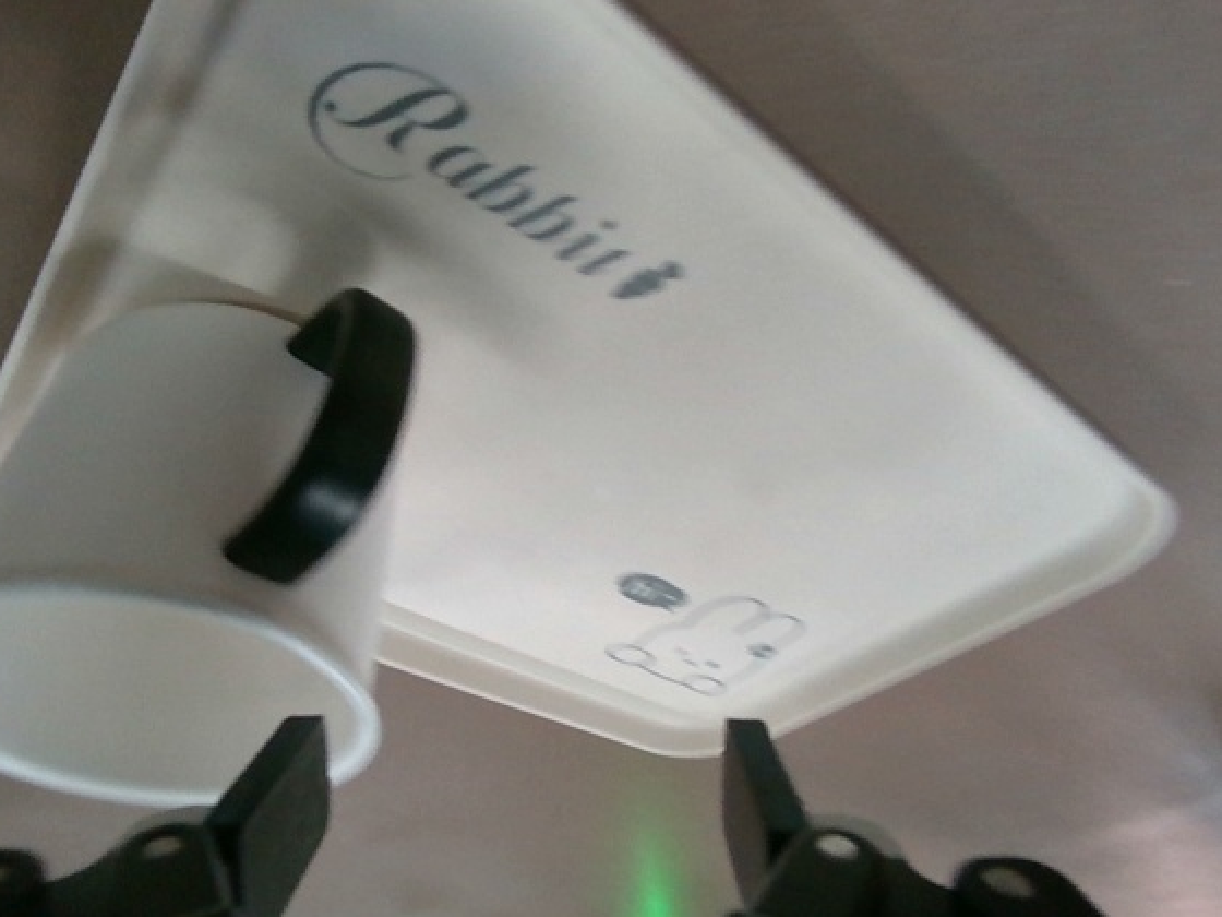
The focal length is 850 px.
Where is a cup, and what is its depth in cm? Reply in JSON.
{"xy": [156, 560], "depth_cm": 14.8}
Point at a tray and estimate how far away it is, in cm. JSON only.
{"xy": [745, 405], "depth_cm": 23.2}
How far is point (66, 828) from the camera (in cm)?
45.4
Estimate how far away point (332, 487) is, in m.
0.151
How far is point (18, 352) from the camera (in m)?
0.203
